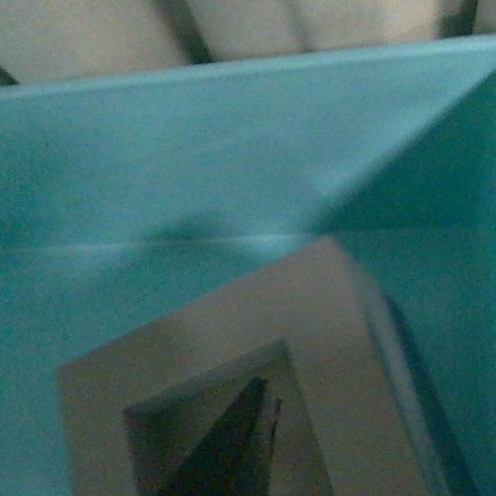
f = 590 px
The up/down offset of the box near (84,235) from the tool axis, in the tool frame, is 56 mm down.
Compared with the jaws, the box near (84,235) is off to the left.
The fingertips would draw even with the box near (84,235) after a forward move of 158 mm.
